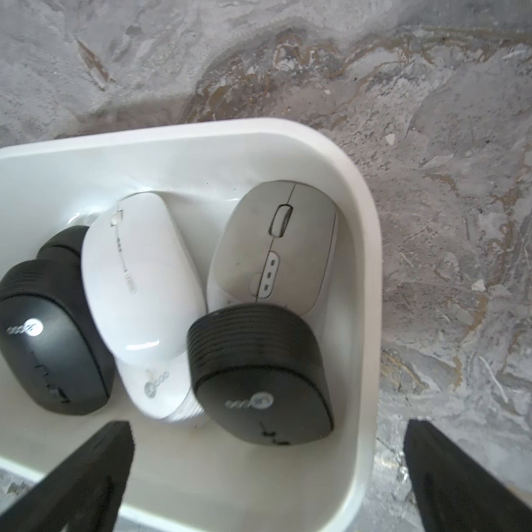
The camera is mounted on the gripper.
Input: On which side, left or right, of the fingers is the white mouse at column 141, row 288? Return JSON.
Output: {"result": "left"}
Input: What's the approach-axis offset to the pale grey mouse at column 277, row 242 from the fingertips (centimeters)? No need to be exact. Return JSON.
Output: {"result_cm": 8}
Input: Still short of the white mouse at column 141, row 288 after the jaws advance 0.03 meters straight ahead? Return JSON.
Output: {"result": true}
